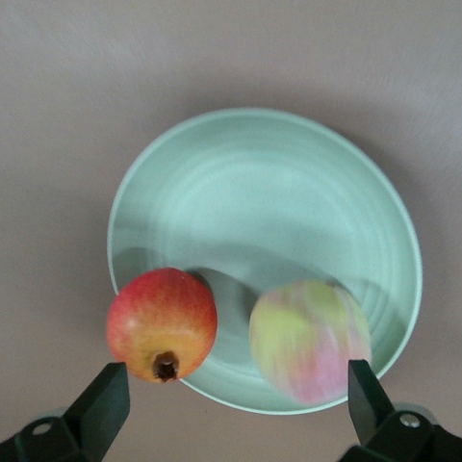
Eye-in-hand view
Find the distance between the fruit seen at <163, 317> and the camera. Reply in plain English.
Roughly 9.3 inches from the viewpoint.
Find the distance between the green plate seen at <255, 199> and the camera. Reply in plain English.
Roughly 10.4 inches from the viewpoint.
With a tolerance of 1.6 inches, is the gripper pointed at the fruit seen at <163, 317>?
No.
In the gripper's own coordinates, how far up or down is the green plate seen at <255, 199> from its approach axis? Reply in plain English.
Move 2.8 inches up.
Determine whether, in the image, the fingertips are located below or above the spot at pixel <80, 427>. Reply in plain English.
The fingertips appear above the spot at pixel <80, 427> in the image.
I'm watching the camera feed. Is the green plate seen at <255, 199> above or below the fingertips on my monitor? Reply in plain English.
The green plate seen at <255, 199> appears above the fingertips in the image.
